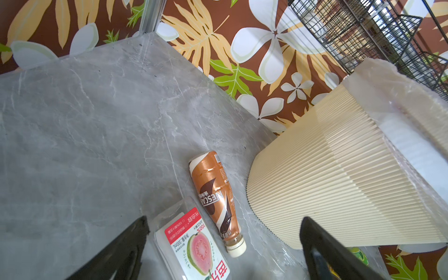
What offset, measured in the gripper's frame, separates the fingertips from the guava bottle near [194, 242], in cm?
left 3.7, down 11.3, forward 6.0

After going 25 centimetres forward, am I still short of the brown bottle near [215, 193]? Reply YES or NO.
NO

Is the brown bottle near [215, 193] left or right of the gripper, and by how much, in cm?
left 1.2

